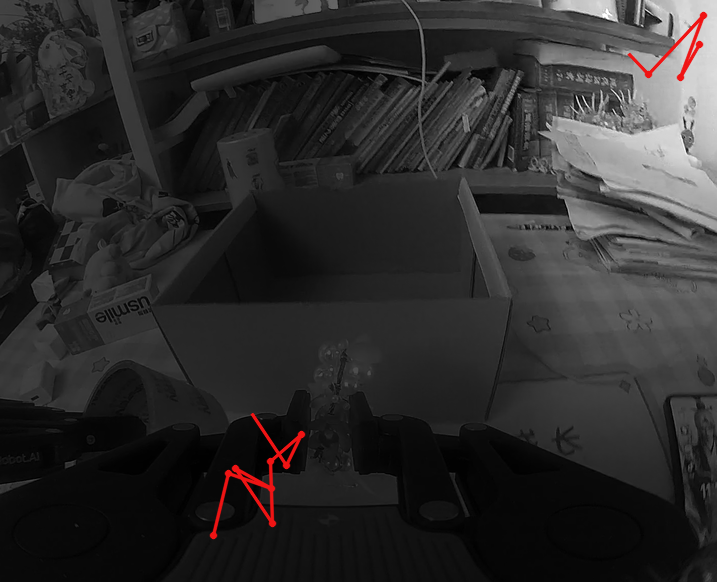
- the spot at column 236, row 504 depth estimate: 5 centimetres
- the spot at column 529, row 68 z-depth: 53 centimetres
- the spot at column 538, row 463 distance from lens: 7 centimetres
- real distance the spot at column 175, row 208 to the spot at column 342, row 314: 49 centimetres
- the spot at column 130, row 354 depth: 38 centimetres
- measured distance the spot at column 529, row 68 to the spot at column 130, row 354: 74 centimetres
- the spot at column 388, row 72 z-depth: 54 centimetres
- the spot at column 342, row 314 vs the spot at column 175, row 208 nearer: the spot at column 342, row 314
